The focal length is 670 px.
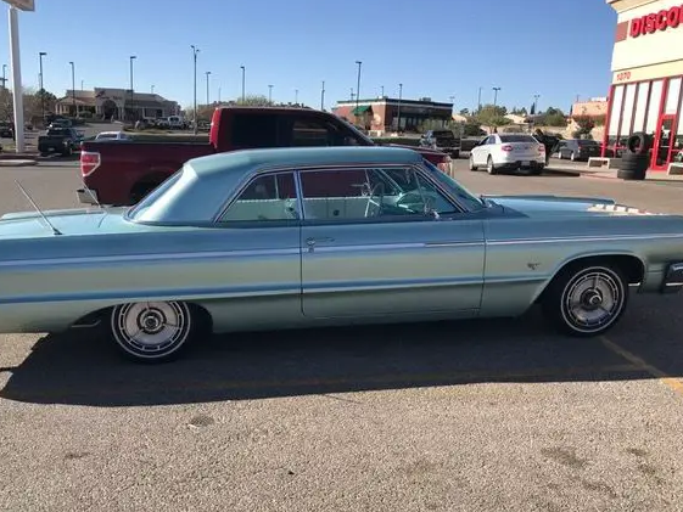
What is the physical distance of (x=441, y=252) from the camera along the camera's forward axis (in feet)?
15.3

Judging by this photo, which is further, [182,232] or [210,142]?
[210,142]

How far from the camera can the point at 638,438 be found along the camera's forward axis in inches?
142

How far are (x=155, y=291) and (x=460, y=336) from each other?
235cm

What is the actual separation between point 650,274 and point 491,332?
4.14 feet

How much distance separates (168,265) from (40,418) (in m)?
1.18

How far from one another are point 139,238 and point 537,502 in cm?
283

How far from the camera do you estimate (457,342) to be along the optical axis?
508cm

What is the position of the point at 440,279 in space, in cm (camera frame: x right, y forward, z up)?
(69, 469, -16)

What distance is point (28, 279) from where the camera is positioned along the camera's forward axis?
4.16 m

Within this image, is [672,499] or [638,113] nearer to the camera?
[672,499]

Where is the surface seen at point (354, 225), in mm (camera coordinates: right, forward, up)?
(92, 4640, 210)

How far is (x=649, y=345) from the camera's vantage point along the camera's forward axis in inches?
200

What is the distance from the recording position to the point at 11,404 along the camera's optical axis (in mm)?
3959

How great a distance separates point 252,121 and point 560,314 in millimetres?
5941

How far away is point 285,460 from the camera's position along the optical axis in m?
3.33

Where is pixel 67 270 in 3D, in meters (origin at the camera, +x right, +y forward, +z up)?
(-1.73, 4.20, -0.09)

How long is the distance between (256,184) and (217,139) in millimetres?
5170

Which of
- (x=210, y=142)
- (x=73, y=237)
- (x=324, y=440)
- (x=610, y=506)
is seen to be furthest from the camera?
(x=210, y=142)

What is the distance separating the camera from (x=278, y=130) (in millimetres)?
9674

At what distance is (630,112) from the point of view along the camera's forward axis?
30065mm

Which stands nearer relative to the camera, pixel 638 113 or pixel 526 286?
pixel 526 286

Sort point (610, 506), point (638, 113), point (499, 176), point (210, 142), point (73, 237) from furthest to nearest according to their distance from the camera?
point (638, 113)
point (499, 176)
point (210, 142)
point (73, 237)
point (610, 506)
